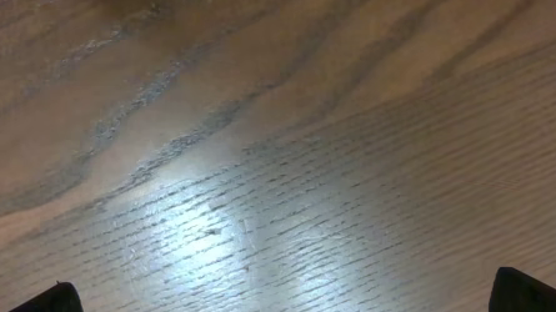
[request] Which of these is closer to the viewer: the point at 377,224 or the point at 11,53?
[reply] point at 11,53
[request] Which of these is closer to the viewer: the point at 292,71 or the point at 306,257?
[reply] point at 292,71
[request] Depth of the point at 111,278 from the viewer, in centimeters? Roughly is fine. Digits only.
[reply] 19
